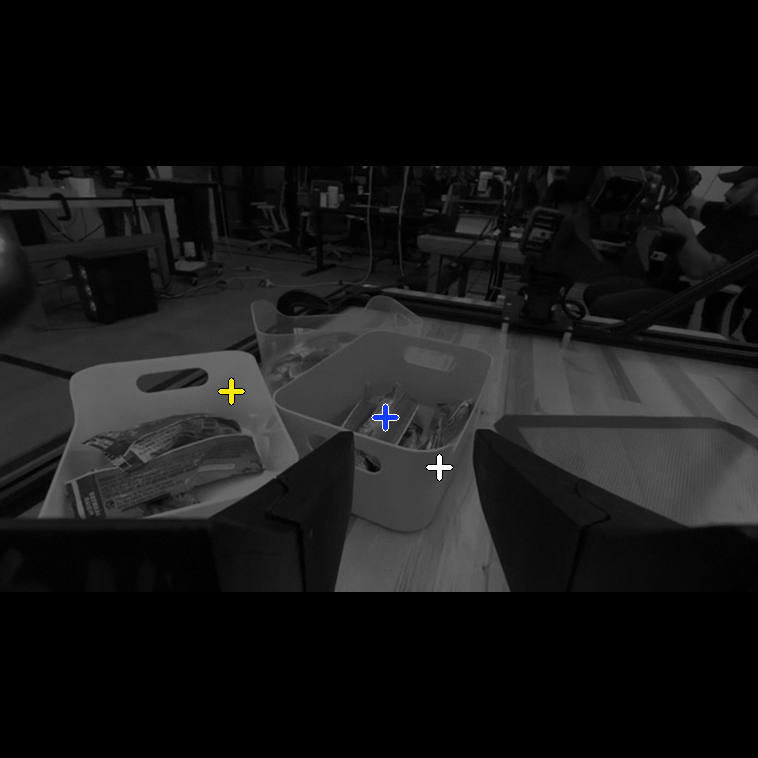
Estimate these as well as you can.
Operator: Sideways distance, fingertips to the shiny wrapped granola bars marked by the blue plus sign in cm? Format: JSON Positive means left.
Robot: {"left_cm": 0.8}
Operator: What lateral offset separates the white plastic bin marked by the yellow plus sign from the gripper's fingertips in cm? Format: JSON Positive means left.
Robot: {"left_cm": 15.4}
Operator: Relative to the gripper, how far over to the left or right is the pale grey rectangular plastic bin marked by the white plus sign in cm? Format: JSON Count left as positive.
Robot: {"left_cm": -2.6}
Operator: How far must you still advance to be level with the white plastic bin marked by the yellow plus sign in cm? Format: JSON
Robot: {"result_cm": 24.1}
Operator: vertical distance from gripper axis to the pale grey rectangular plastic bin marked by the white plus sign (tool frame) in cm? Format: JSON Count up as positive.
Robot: {"up_cm": -8.2}
